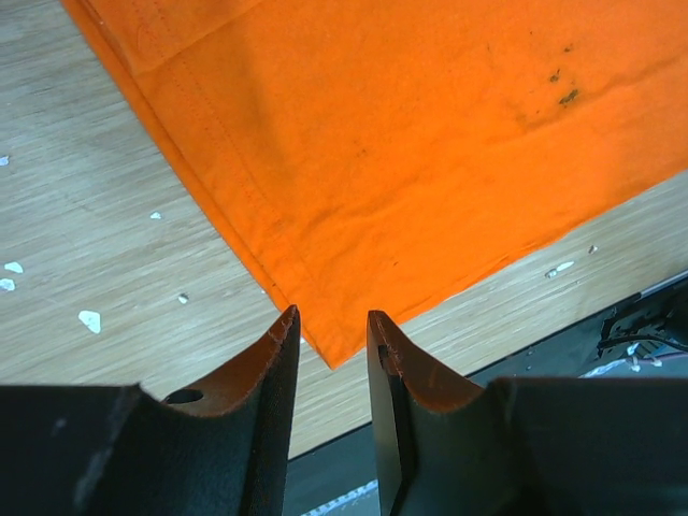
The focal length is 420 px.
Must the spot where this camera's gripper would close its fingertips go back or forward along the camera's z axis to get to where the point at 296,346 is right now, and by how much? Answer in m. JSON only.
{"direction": "back", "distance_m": 0.024}

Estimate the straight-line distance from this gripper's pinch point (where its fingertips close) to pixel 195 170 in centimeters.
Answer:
9.8

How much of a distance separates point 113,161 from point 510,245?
0.26 meters

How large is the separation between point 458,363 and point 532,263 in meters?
0.11

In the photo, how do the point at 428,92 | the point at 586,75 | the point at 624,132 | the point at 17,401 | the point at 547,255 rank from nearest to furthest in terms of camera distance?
the point at 17,401
the point at 428,92
the point at 586,75
the point at 624,132
the point at 547,255

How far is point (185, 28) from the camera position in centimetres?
15.9

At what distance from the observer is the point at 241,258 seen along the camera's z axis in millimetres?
230

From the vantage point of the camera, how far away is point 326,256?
0.25 meters

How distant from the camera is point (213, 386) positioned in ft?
0.26

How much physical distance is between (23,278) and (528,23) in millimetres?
273

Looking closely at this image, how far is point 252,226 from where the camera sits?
0.721 ft

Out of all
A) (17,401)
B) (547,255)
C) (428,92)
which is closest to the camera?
(17,401)

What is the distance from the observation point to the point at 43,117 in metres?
0.16

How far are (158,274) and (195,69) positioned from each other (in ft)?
0.34

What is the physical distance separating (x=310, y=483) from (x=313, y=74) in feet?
1.22

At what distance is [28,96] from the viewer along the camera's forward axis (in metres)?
0.15

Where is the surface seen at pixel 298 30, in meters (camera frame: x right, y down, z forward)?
(-0.019, -0.095, 0.174)

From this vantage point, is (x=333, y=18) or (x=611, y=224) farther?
(x=611, y=224)

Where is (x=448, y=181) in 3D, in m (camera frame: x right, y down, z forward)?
(0.061, -0.047, 0.250)

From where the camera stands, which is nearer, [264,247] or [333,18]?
[333,18]

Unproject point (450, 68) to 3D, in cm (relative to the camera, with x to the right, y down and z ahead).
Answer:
(5.2, -9.5, 20.8)

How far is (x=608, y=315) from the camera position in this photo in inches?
17.06

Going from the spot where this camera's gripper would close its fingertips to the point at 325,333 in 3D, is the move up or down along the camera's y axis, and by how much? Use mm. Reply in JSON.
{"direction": "down", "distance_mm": 32}

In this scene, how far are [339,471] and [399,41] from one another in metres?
0.38

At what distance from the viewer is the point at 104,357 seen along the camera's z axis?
23.7 cm

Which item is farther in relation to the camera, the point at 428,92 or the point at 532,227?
the point at 532,227

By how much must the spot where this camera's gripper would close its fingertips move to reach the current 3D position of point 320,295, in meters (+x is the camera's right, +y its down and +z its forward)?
(-0.012, 0.004, 0.117)
